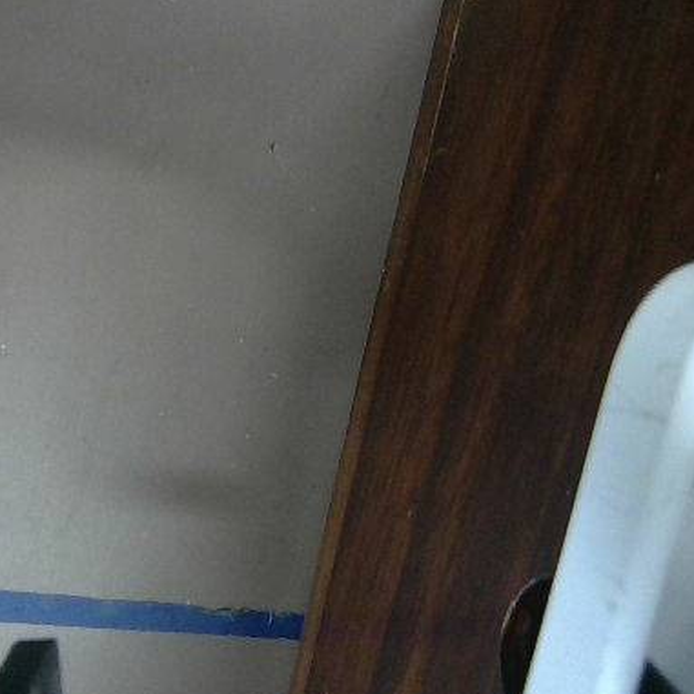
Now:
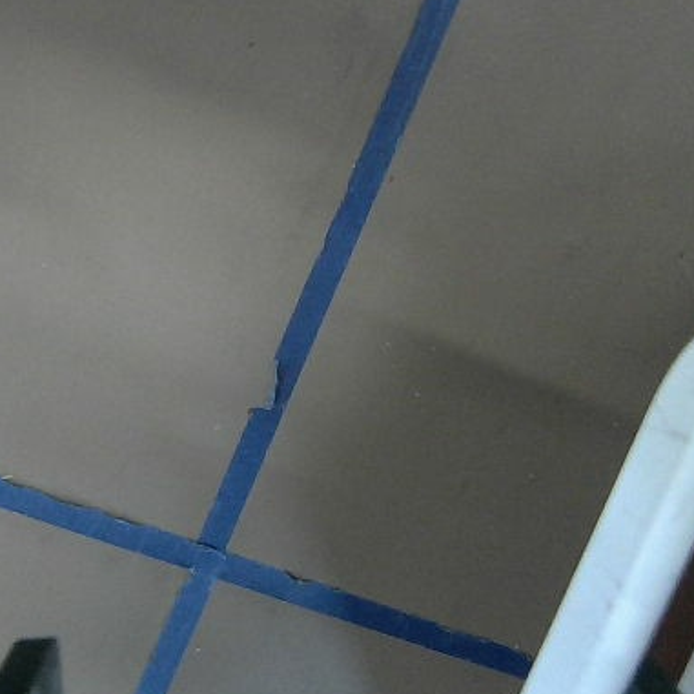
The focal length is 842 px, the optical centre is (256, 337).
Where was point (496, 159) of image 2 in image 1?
[35, 57]
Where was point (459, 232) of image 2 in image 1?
[11, 148]
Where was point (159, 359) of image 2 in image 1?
out of view
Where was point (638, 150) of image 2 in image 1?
[202, 30]
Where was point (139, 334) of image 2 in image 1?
out of view
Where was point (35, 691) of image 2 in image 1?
on the gripper
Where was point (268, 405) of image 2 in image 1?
out of view
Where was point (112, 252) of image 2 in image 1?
out of view
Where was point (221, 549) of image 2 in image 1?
out of view
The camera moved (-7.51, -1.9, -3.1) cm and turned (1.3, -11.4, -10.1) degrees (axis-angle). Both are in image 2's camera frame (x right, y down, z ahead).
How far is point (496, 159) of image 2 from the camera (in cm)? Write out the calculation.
In image 1: (35, 57)
Lens distortion: small
Corrected for the turn = (35, 57) rotated by (-1.3, 11.4, 10.1) degrees = (256, 66)
Parallax in x = 256 - 496 = -240 px
Pixels from centre = 256 - 256 = 0 px
Depth = (focal length * move right - pixels from centre * move ahead) / parallax = (842 * (-7.51) - 0 * (-3.1)) / (-240) = (-6323.42 - 0) / (-240) = -6323.42 / (-240) = 26.3 cm
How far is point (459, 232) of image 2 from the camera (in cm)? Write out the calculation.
In image 1: (11, 148)
Lens distortion: small
Corrected for the turn = (11, 148) rotated by (-1.3, 11.4, 10.1) degrees = (218, 150)
Parallax in x = 218 - 459 = -241 px
Pixels from centre = 218 - 256 = -38 px
Depth = (focal length * move right - pixels from centre * move ahead) / parallax = (842 * (-7.51) - (-38) * (-3.1)) / (-241) = (-6323.42 - 117.8) / (-241) = -6441.22 / (-241) = 26.7 cm
